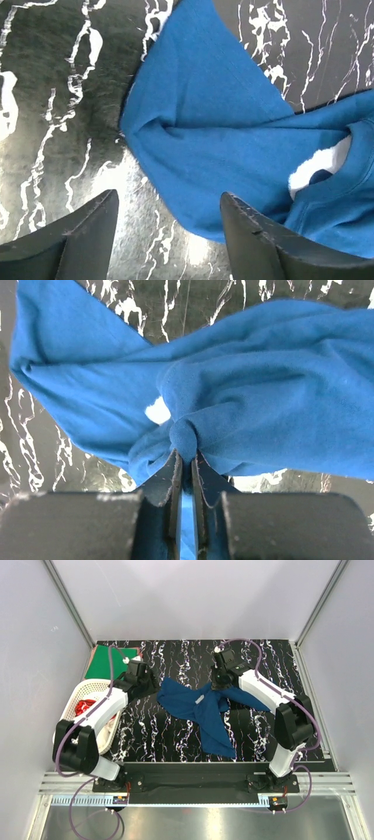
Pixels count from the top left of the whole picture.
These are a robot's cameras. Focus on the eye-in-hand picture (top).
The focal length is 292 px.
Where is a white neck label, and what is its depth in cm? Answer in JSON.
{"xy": [316, 167], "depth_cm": 31.7}
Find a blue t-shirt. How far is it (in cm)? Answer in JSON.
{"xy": [231, 129], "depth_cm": 26.6}
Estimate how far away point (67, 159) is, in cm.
24.1
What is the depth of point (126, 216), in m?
0.268
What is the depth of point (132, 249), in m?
0.277
